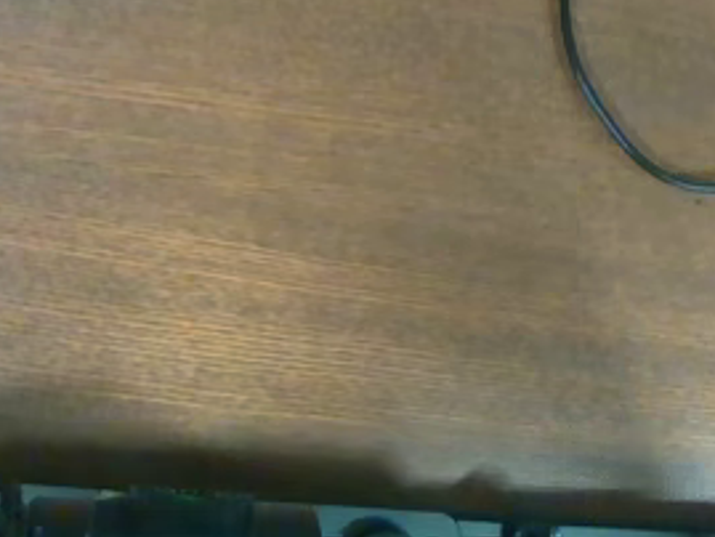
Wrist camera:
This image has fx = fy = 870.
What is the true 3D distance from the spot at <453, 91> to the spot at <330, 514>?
17.9 cm.
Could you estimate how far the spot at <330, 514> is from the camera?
32.2 cm.
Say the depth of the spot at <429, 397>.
36.0 cm.
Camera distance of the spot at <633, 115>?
38.1 cm.
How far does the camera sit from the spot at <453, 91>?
36.9 cm.
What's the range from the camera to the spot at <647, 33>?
38.4 cm.
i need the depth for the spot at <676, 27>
38.7 cm.
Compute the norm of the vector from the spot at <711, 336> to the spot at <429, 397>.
13.4 cm.
